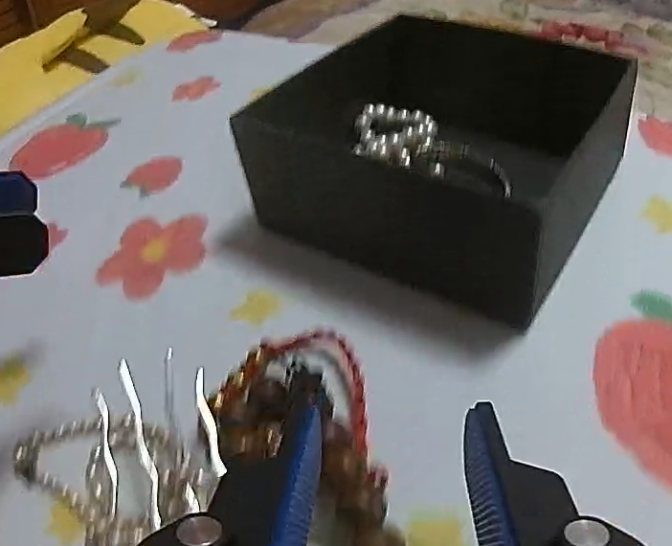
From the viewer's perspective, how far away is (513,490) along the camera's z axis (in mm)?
88

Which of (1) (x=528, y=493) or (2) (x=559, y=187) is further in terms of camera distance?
(2) (x=559, y=187)

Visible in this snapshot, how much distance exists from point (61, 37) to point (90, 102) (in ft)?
1.15

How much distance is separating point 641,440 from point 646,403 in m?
0.01

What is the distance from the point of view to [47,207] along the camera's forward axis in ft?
1.00

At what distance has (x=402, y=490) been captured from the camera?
6.46 inches

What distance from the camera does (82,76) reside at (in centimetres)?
67.0

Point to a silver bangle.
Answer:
[473, 167]

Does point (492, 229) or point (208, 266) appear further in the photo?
point (208, 266)

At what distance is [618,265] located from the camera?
0.22 metres

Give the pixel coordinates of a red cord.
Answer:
(339,358)

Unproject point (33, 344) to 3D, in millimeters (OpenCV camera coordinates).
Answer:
(-130, 30, 229)

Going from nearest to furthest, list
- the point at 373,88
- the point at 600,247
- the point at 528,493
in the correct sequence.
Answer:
1. the point at 528,493
2. the point at 600,247
3. the point at 373,88

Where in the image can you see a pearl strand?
(392, 128)

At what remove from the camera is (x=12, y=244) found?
148mm

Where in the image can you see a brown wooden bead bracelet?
[368,492]

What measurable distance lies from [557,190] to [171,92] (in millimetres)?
306

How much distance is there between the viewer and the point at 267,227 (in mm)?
255

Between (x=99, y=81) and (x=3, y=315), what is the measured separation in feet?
0.86

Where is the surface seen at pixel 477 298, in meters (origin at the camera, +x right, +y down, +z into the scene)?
(0.049, 0.009, 0.201)

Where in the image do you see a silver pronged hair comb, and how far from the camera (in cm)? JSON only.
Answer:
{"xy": [144, 439], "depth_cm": 18.9}

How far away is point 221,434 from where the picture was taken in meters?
0.17
